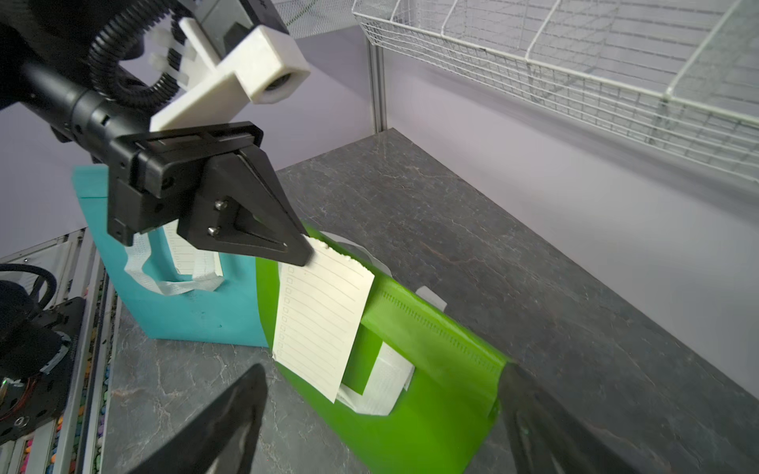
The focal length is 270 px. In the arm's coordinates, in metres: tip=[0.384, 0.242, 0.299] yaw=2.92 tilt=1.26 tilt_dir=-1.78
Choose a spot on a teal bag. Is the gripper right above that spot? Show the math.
Teal bag: at (206, 316)
Spot straight below the gripper: (393, 465)
Error right in the image ≈ -0.254 m
Error up in the image ≈ 0.151 m
Image right, in the arm's axes = (cos(yaw), sin(yaw)) = (cos(2.92), sin(2.92)) = (-0.976, 0.220)
Image up, in the arm's axes = (-sin(yaw), cos(yaw)) = (-0.220, -0.976)
Move = error right × image right + error up × image up = -0.254 × (-0.976, 0.220) + 0.151 × (-0.220, -0.976) = (0.215, -0.203) m
Goal = tip + move = (0.384, 0.242) + (0.215, -0.203) = (0.599, 0.039) m
Distance to move = √(0.215² + (-0.203)²) = 0.296 m
Lined up (within 0.02 m)? 0.296 ≥ 0.02, so no
